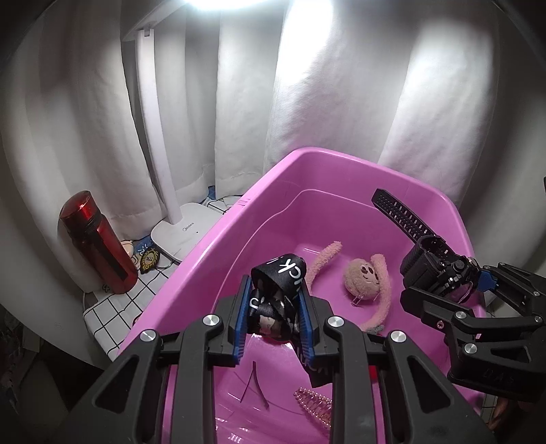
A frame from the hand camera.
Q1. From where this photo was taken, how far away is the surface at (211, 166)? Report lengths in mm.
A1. 472 millimetres

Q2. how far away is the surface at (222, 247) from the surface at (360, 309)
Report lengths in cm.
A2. 25.6 centimetres

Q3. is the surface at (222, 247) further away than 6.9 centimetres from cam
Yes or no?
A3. yes

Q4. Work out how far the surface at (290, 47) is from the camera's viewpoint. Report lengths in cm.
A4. 18.6 centimetres

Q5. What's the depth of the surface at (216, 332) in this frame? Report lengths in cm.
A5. 7.3 centimetres

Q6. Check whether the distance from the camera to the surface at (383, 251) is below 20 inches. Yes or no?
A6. yes

